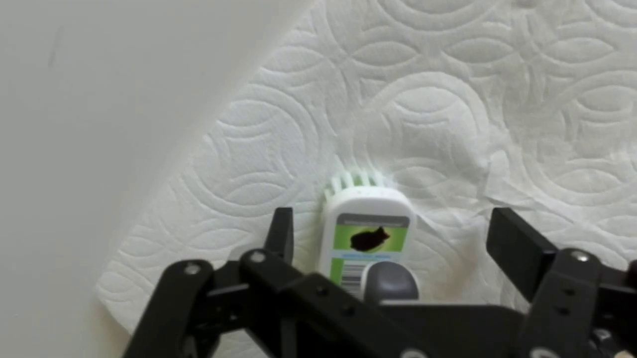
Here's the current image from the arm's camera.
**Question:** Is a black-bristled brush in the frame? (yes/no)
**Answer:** No

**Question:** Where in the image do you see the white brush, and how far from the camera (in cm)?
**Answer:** (368,238), 15 centimeters

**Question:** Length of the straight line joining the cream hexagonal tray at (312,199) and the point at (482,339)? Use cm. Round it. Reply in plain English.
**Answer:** The camera can't see the cream hexagonal tray from here.

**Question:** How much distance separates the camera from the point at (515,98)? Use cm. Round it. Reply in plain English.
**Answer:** About 15 centimeters from the camera.

